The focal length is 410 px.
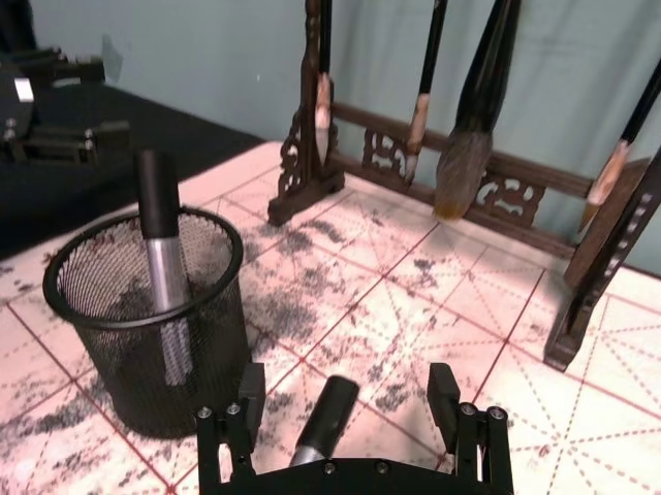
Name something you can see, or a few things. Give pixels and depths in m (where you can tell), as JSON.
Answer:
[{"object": "black mesh pen holder", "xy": [202, 356]}, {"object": "marker", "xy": [321, 421], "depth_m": 0.214}]

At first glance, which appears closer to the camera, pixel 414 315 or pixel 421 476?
pixel 421 476

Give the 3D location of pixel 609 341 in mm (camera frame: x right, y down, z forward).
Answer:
(196, 66, 280)

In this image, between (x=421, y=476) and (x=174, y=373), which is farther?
(x=174, y=373)

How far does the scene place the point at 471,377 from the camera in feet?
0.838

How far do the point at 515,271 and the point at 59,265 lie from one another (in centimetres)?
31.9

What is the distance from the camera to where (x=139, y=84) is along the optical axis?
2.137 ft

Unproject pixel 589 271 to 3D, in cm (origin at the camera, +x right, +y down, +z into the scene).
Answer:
(16.9, 1.6, 26.1)

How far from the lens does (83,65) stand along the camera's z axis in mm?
306

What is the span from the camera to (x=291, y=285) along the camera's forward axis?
31.9 cm

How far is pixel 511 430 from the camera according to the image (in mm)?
229

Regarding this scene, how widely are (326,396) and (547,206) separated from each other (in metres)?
0.277

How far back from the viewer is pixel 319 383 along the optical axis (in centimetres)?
25.1

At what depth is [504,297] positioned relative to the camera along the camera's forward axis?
31.4cm

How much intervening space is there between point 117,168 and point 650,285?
1.763 feet

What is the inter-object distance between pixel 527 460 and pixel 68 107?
2.399ft

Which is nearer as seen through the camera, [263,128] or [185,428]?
[185,428]

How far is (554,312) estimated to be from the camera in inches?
11.86
